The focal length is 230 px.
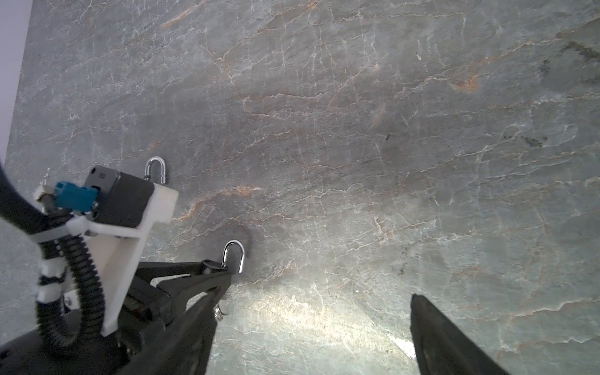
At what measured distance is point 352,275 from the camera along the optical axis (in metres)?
0.212

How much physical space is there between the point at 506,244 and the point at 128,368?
23.3 cm

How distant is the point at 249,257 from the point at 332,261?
9.5 cm

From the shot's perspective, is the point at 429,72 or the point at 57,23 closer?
the point at 429,72

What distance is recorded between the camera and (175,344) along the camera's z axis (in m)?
0.078

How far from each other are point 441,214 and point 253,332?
8.59 inches

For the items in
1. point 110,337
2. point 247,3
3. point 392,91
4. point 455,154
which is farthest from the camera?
point 247,3

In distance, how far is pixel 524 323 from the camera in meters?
0.163

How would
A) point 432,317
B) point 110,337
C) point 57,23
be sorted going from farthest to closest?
point 57,23 → point 110,337 → point 432,317

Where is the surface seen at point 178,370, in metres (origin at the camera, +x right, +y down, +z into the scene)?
(-0.042, 0.059, 0.082)

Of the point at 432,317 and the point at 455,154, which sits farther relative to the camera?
the point at 455,154

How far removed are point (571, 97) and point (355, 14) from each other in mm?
195

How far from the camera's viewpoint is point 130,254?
154 millimetres

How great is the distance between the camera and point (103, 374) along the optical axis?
14.5 cm

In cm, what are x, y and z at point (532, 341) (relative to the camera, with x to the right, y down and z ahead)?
(17.3, 10.7, 16.1)

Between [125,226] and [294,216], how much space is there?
138 mm

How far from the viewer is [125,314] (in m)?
0.158

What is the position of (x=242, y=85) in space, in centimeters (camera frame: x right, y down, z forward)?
(-6.9, -11.7, 27.5)

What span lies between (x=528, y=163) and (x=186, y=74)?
0.385 metres

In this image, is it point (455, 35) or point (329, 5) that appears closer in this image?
point (455, 35)

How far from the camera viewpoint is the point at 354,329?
20.9cm

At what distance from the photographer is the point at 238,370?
0.827 ft

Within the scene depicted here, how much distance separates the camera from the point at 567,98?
0.523ft
